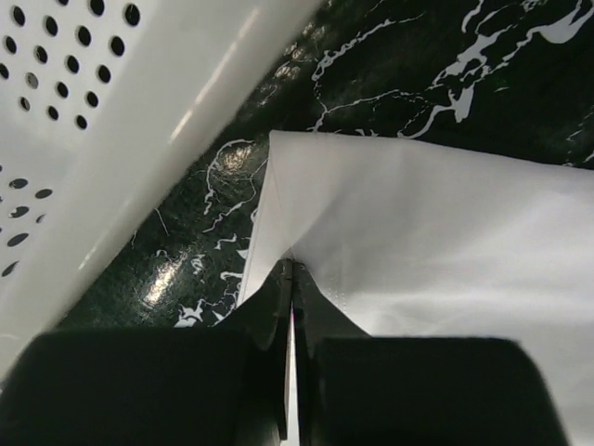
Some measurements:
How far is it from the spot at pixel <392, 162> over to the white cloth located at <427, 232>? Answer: 0.028 m
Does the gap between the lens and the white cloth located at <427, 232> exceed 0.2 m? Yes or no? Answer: no
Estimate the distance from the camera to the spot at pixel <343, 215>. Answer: 0.132 m
